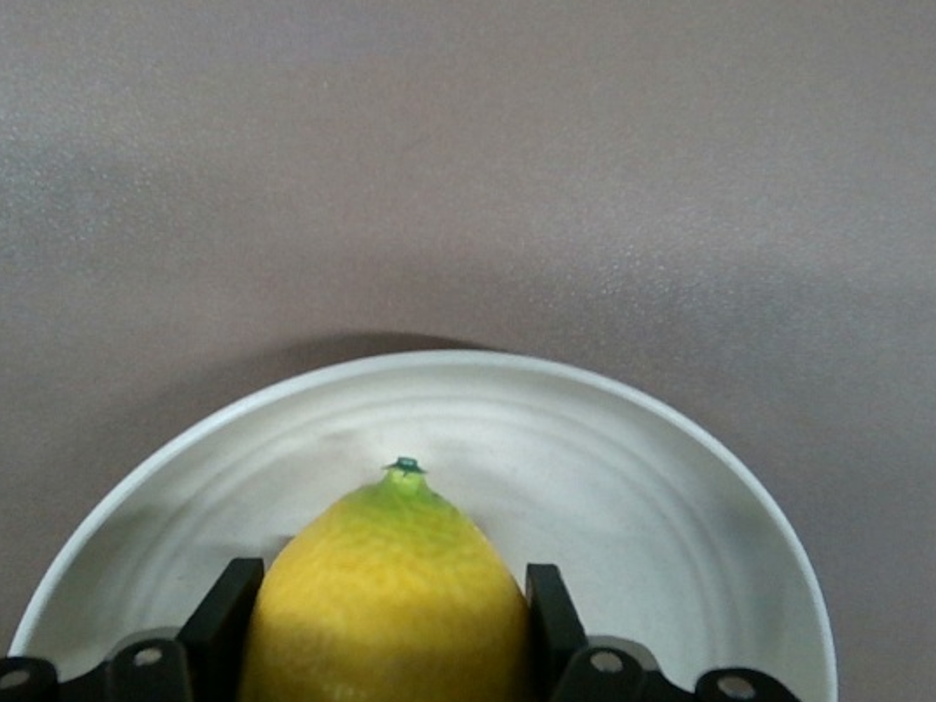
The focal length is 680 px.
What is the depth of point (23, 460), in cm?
16.0
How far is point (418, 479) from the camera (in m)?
0.146
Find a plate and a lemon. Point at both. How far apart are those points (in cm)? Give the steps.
Plate: pixel (580, 472), depth ≈ 16.4 cm
Lemon: pixel (386, 645), depth ≈ 11.7 cm
Gap in the image plane ≈ 4.9 cm
Depth gap = 16.4 - 11.7 = 4.7 cm
Straight-line distance = √(gap in the image plane² + depth gap²) = √(4.9² + 4.7²) = 6.8 cm
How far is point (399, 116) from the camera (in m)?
0.157
